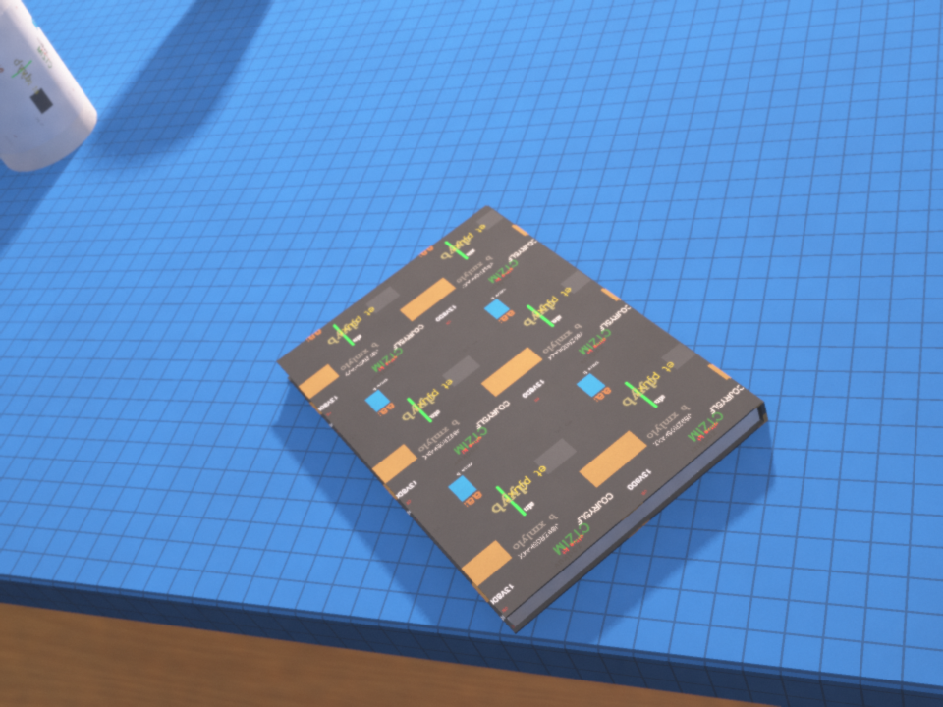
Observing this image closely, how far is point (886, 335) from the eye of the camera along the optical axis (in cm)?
45.6

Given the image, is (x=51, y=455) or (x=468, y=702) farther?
(x=468, y=702)

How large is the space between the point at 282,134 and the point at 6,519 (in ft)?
0.892

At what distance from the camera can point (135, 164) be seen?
0.714m

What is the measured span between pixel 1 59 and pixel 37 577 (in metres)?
0.341

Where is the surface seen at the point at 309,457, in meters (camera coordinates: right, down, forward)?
(-0.071, 0.045, 0.510)

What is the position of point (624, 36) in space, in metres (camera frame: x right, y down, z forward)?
(0.084, -0.174, 0.640)

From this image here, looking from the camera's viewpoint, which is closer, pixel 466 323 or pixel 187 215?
pixel 466 323

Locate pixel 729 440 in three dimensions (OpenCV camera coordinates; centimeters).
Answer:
(9.8, 3.3, 44.2)

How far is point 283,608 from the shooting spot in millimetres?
462

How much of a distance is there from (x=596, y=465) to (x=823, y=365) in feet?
0.324

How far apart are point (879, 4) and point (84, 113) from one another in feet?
1.594

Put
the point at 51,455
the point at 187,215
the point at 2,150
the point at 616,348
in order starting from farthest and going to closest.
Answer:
the point at 2,150, the point at 187,215, the point at 51,455, the point at 616,348

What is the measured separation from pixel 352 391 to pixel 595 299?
11.3 cm

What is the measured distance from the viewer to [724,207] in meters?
0.529

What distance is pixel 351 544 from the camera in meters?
0.472

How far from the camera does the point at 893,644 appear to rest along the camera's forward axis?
37.6cm

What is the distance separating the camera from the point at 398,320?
0.529m

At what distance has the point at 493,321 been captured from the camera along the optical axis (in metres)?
0.510

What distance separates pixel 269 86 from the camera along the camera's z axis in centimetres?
72.4

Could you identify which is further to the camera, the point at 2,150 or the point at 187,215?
the point at 2,150

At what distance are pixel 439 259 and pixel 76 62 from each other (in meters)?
0.421

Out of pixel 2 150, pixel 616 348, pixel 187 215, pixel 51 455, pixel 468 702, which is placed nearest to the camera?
pixel 616 348
